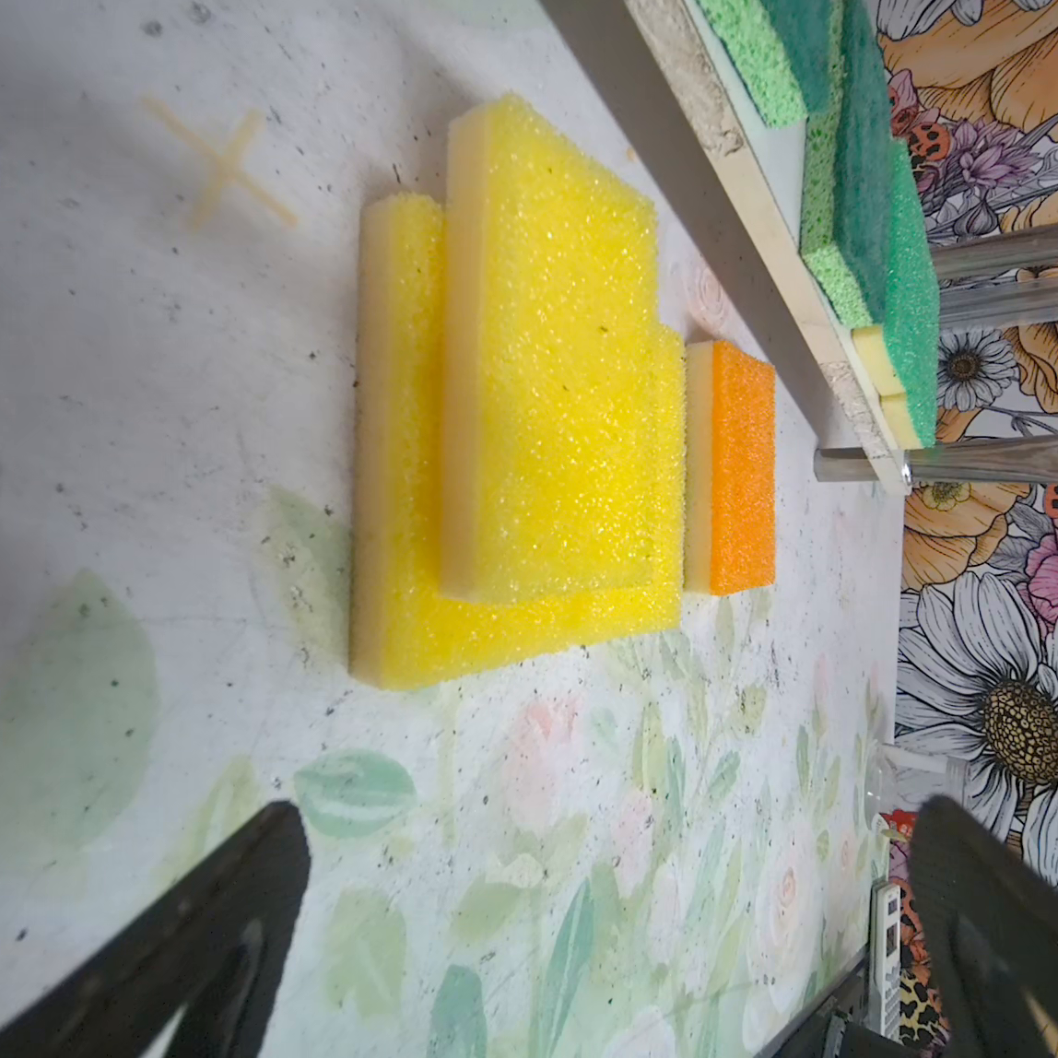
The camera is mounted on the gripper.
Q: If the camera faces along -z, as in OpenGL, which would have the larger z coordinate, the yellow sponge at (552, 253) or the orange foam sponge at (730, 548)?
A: the yellow sponge
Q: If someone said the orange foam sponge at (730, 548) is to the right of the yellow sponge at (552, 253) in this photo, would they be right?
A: yes
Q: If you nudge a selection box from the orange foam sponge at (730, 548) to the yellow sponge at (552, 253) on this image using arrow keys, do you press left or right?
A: left
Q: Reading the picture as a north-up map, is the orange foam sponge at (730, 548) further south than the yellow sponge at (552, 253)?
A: yes
